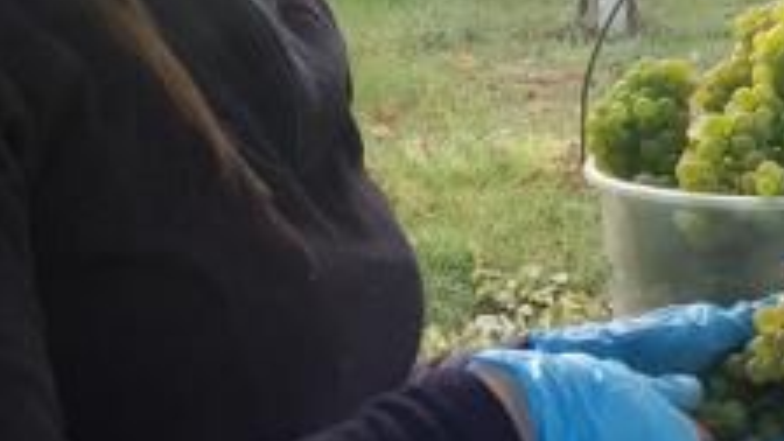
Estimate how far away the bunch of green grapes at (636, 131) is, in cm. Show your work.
Opposite edges: (649, 59), (649, 186)
Actual span ≈ 10.3 cm
Apparent span = 186 - 59 = 127 px
Focal length ≈ 1910 px
Distance = focal length × actual span / apparent span = 1910 × 10.3 / 127 = 154.9 cm
